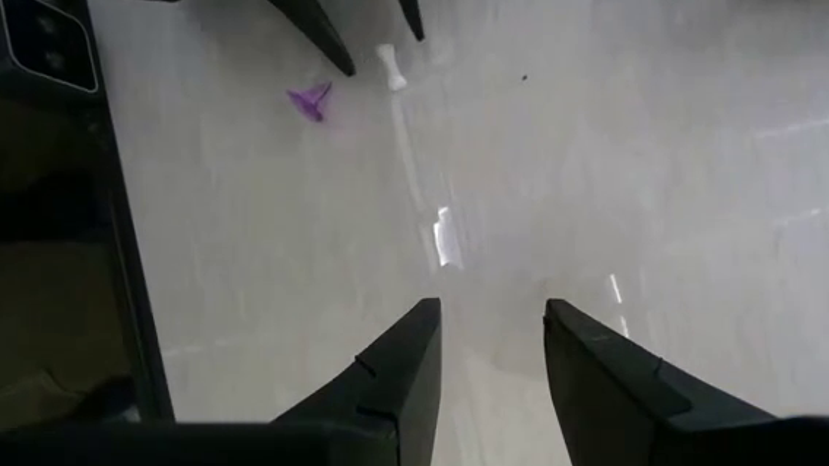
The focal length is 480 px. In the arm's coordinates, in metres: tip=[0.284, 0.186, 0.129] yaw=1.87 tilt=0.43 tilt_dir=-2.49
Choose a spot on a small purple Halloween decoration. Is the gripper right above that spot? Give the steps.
Small purple Halloween decoration: at (307, 100)
Spot straight below the gripper: (520, 292)
Error right in the image: about -0.112 m
Error up in the image: about 0.101 m
Image right, in the arm's axes = (cos(yaw), sin(yaw)) = (cos(1.87), sin(1.87)) = (-0.295, 0.956)
Image up, in the arm's axes = (-sin(yaw), cos(yaw)) = (-0.956, -0.295)
Move = error right * image right + error up * image up = -0.112 * (-0.295, 0.956) + 0.101 * (-0.956, -0.295) = (-0.064, -0.137) m
Target = tip + move = (0.284, 0.186) + (-0.064, -0.137) = (0.220, 0.049) m
Length of the move = sqrt((-0.064)^2 + (-0.137)^2) = 0.151 m
Lined up (within 0.02 m)? 0.151 >= 0.02, so no
